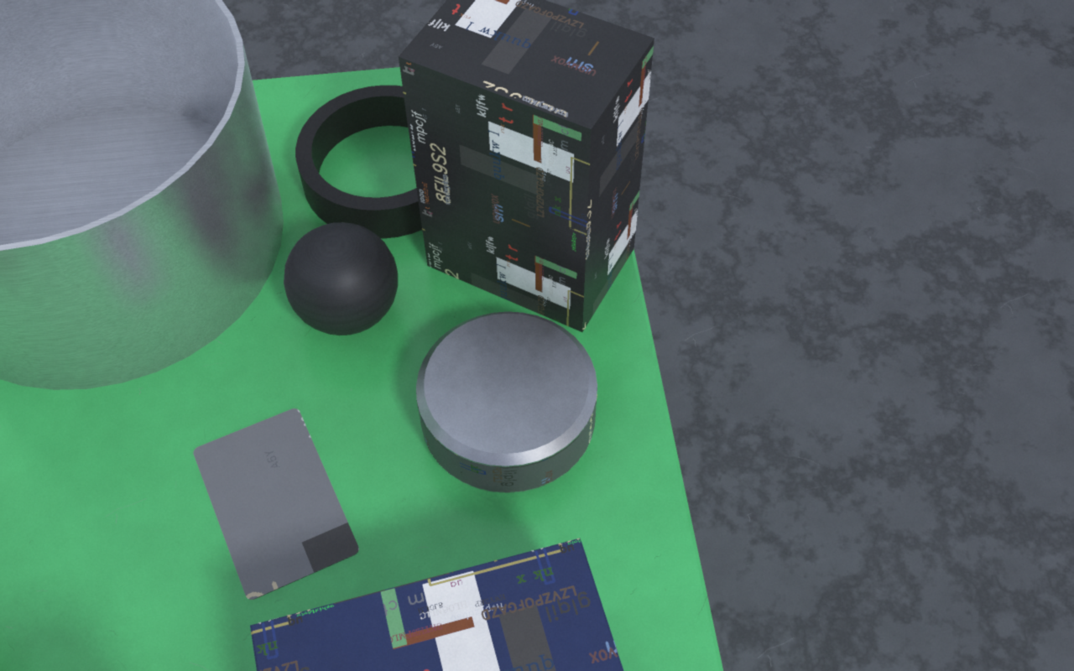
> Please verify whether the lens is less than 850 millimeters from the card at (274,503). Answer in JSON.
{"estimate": true}
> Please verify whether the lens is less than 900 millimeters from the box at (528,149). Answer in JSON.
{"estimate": true}
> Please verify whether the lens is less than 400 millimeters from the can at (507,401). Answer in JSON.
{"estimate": false}
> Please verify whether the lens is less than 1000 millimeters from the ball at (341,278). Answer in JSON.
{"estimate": true}
